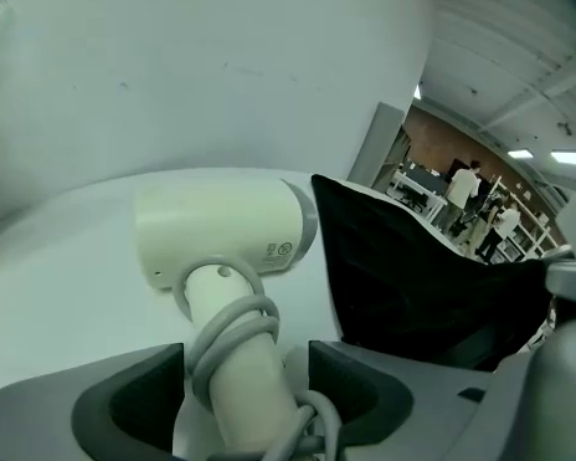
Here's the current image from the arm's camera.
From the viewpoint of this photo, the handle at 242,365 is 2.5 inches away.
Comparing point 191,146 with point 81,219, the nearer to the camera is point 81,219.
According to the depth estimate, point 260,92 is 13.4 inches from the camera.
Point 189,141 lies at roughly 11.1 inches from the camera.
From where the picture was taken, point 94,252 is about 4.8 inches away.
